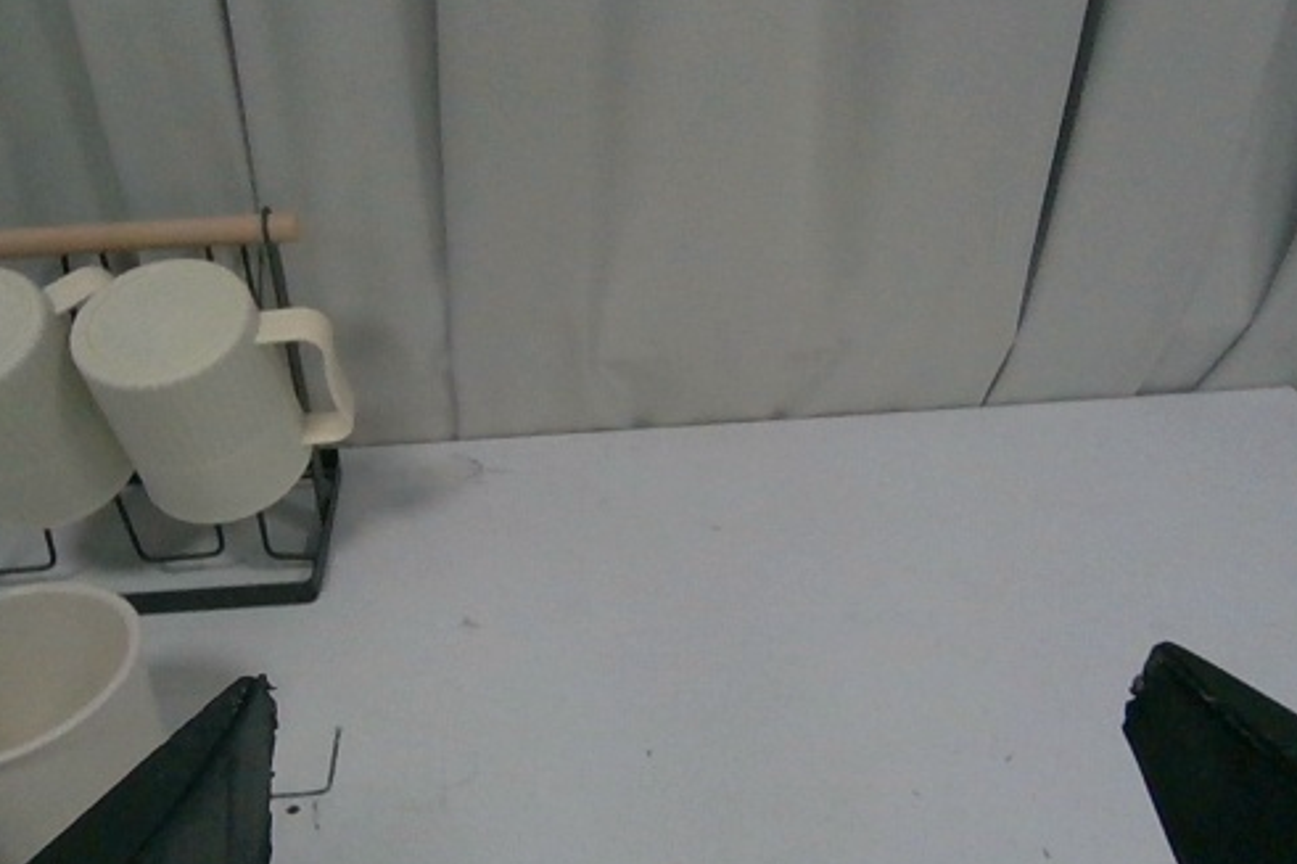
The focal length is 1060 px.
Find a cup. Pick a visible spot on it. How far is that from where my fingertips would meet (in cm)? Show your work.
Where the fingertips would meet: at (656, 682), depth ≈ 10.0 cm
Cup: at (178, 352), depth ≈ 42.2 cm
Forward = object depth - fingertip depth = 42.2 - 10.0 = 32.2 cm
Right of the fingertips ≈ -16.7 cm
Down from the fingertips ≈ -6.0 cm
Total distance = √(forward² + right² + down²) = √(32.2² + (-16.7)² + (-6.0)²) = 36.8 cm
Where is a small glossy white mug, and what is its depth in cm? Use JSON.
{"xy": [11, 704], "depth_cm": 40.5}
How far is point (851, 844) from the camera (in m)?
0.392
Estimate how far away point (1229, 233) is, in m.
0.608
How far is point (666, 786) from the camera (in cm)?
41.8
